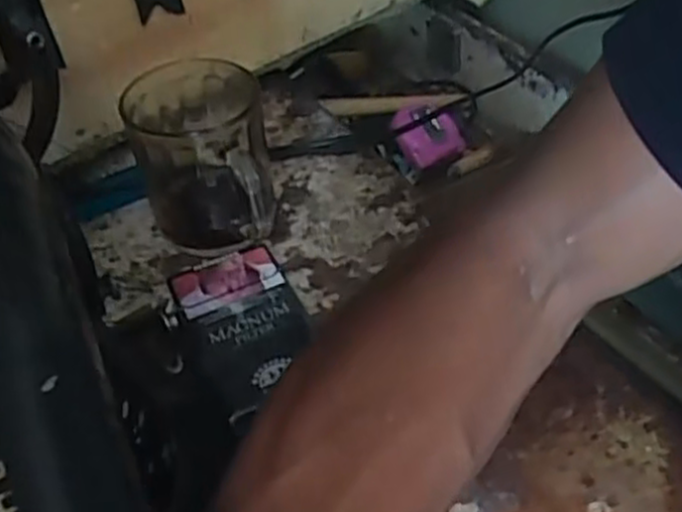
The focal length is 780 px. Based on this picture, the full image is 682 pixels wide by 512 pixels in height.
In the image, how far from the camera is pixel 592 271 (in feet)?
0.923

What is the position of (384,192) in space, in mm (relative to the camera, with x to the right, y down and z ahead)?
(26, -38, 466)

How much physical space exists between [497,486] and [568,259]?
0.106 m

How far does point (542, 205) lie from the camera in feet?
0.921

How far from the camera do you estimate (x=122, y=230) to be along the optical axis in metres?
0.454

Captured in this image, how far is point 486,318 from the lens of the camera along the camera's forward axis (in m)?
0.276

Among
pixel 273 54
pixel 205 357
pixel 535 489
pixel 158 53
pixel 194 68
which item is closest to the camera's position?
pixel 535 489

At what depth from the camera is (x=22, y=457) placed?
153mm

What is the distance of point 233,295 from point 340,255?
0.069m

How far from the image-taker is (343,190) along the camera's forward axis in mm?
467

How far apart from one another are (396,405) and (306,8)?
1.161 ft

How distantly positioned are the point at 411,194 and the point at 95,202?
18.7 centimetres

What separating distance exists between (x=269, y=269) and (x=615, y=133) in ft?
0.635

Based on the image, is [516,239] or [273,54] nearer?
[516,239]

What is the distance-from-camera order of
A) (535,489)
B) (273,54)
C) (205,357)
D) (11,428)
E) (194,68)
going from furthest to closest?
(273,54) → (194,68) → (205,357) → (535,489) → (11,428)

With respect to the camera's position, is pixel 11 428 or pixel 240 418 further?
pixel 240 418

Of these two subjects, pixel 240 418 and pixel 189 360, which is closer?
pixel 240 418

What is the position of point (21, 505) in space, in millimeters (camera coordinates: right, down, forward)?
(-60, 47, 147)

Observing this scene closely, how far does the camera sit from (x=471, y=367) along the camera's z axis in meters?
0.268

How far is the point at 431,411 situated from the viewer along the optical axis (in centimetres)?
25.9

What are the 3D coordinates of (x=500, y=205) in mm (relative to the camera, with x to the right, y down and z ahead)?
(59, -19, 292)

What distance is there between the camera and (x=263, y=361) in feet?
1.186

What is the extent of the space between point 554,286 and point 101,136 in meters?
0.298
